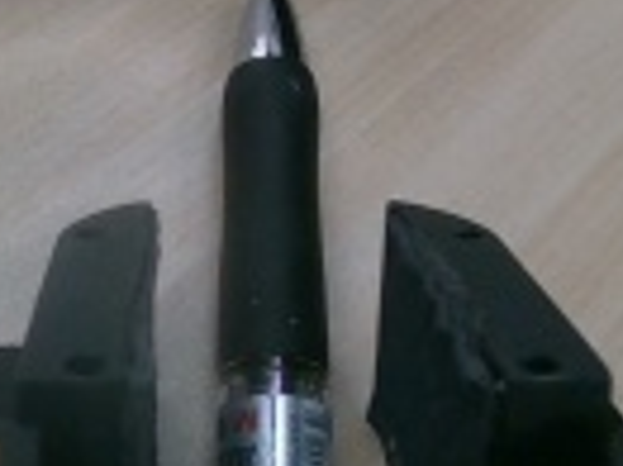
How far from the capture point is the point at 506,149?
14.2 centimetres

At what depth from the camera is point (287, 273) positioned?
9.7 cm

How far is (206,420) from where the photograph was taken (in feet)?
0.316

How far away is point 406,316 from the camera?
0.092 meters

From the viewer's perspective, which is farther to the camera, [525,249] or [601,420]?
[525,249]

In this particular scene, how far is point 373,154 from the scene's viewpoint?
0.446ft

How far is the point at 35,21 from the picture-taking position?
13.3 cm

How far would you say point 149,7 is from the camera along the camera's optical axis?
13.9cm

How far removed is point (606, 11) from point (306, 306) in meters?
0.086

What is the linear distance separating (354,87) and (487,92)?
1.9 cm

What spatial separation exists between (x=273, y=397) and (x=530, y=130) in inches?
2.72

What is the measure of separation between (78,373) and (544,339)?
3.4 centimetres

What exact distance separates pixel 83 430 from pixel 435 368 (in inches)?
1.15

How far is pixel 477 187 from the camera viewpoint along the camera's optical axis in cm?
13.8

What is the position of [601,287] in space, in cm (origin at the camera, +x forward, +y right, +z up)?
(13.5, 3.6, -0.7)

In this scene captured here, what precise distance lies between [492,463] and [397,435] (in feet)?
0.061

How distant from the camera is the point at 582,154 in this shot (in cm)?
14.5

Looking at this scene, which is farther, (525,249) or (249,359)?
(525,249)

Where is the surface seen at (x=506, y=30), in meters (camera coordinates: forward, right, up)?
(0.152, 0.027, 0.029)

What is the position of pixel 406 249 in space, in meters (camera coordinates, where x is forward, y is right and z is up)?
(0.094, 0.008, -0.001)

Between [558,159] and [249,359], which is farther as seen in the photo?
[558,159]
